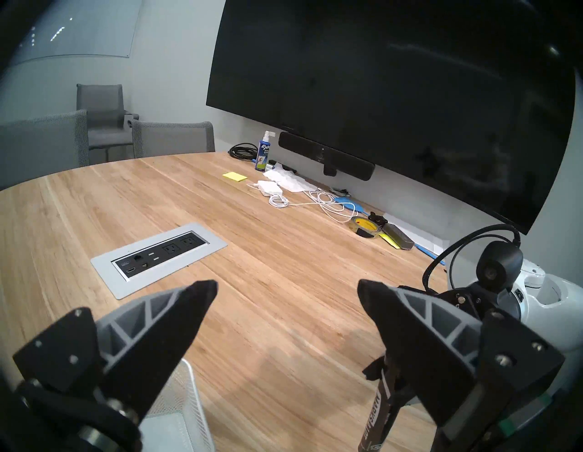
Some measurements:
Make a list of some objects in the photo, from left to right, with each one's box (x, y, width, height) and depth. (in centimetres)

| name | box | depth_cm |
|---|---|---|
| gray mesh chair | [77, 84, 62, 77] | 165.6 |
| gray mesh chair | [130, 120, 85, 38] | 86.7 |
| large black television | [207, 0, 368, 233] | 62.5 |
| black coiled cable | [228, 143, 30, 18] | 129.0 |
| white cable | [247, 184, 109, 39] | 94.5 |
| blue spray bottle | [255, 131, 20, 41] | 102.4 |
| white power adapter | [256, 180, 27, 17] | 82.5 |
| black soundbar | [278, 131, 97, 50] | 94.0 |
| yellow tape roll | [348, 216, 32, 22] | 75.2 |

